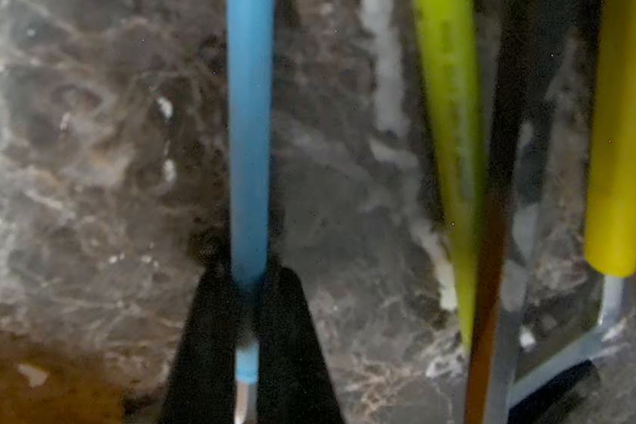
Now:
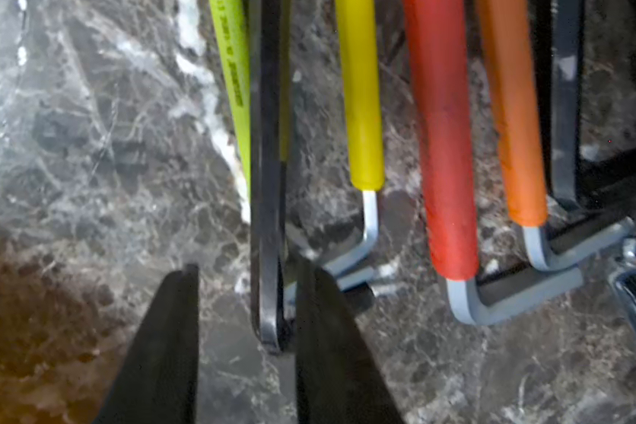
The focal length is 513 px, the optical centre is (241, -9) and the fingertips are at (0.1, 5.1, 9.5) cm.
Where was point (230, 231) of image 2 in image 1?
[425, 320]
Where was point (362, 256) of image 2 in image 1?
[592, 338]
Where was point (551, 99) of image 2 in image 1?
out of view
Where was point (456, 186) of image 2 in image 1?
out of view
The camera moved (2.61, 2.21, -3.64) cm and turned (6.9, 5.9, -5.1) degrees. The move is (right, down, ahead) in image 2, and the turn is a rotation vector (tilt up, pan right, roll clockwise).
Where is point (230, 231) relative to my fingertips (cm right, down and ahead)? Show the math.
Match in image 1: (425, 320)
Lens distortion: small
Without the rotation = (425, 320) rotated by (-6.9, -5.9, 5.1) degrees = (347, 417)
Disparity in y = 417 - 231 = 186 px
Pixels from centre = 417 - (-9) = 426 px
Depth = (focal length * move down - pixels from centre * move ahead) / disparity = (513 * 2.21 - 426 * (-3.64)) / 186 = (1133.73 - (-1550.64)) / 186 = 2684.37 / 186 = 14.4 cm
Right of the camera: about -0.3 cm
Down from the camera: about 6.3 cm
Offset = (right, down, depth) - fingertips = (-0.3, 6.3, 14.4) - (0.1, 5.1, 9.5) = (-0.4, 1.2, 4.9) cm
Between the fingers? no
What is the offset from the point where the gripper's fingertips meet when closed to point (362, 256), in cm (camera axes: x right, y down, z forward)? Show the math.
Match in image 1: (592, 338)
Lens distortion: small
Without the rotation = (592, 338) rotated by (-6.9, -5.9, 5.1) degrees = (513, 440)
Disparity in y = 440 - 256 = 184 px
Pixels from centre = 440 - (-9) = 449 px
Depth = (focal length * move down - pixels from centre * move ahead) / disparity = (513 * 2.21 - 449 * (-3.64)) / 184 = (1133.73 - (-1634.36)) / 184 = 2768.09 / 184 = 15.0 cm
Right of the camera: about 3.6 cm
Down from the camera: about 7.2 cm
Offset = (right, down, depth) - fingertips = (3.6, 7.2, 15.0) - (0.1, 5.1, 9.5) = (3.5, 2.1, 5.5) cm
Between the fingers? no
